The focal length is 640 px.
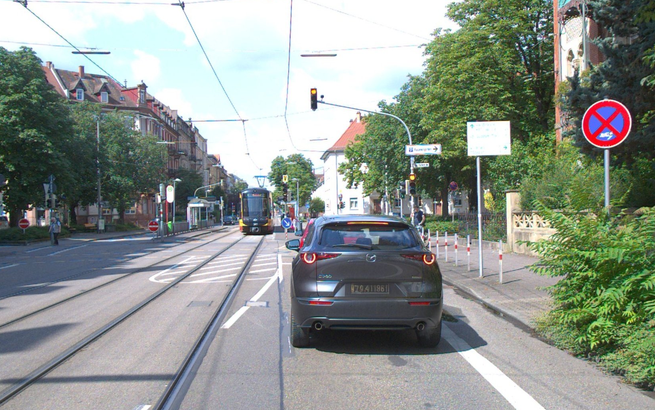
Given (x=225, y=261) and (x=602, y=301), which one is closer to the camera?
(x=602, y=301)

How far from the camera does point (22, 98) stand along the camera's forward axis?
45007 millimetres

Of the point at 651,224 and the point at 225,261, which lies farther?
the point at 225,261

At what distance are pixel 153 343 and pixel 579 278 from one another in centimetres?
505

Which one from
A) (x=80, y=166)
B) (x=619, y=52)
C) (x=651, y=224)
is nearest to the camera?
(x=651, y=224)

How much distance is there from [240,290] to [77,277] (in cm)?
627

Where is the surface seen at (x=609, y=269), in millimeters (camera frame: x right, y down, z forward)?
(3172, 694, 7196)

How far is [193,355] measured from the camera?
7060 millimetres

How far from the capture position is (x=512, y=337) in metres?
8.35

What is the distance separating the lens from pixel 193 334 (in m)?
8.36

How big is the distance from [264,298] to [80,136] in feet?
150

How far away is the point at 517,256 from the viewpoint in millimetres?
19991

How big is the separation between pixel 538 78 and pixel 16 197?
36045 millimetres

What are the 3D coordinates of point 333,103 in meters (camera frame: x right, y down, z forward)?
(0.25, -4.05, 26.93)

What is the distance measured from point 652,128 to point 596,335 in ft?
18.2

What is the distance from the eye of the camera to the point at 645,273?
23.2 feet

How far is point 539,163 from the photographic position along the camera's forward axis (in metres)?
22.8

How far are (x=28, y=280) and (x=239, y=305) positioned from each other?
905cm

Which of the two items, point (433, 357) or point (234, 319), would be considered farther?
point (234, 319)

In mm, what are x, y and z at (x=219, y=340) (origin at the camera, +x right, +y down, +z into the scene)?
(-1325, 1590, 7911)

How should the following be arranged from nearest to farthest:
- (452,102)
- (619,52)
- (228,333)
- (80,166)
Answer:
(228,333) < (619,52) < (452,102) < (80,166)

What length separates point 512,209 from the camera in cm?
2187

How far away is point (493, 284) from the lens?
13.6 m
